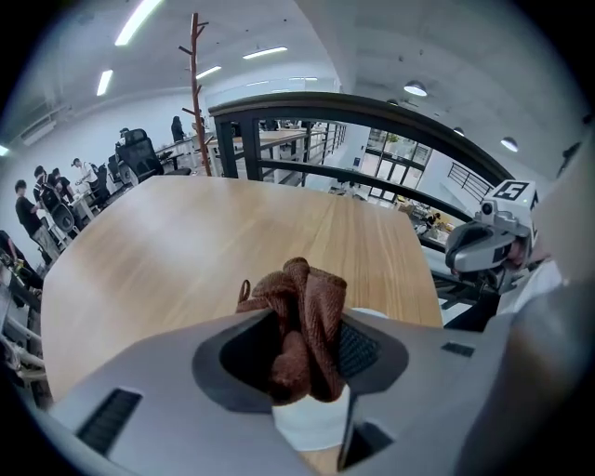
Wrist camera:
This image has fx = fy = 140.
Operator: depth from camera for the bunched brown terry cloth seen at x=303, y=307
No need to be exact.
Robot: 4 inches.
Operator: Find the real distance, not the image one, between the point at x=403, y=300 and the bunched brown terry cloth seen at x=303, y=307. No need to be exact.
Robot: 7 inches.
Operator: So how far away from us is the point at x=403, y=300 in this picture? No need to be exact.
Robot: 7 inches.
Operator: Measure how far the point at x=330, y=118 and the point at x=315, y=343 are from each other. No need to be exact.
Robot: 19 inches.
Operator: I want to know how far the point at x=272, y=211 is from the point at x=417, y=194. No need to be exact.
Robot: 20 inches.
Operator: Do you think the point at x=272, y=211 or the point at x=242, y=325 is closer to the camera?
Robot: The point at x=242, y=325.
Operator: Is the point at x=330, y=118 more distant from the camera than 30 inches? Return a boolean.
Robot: False
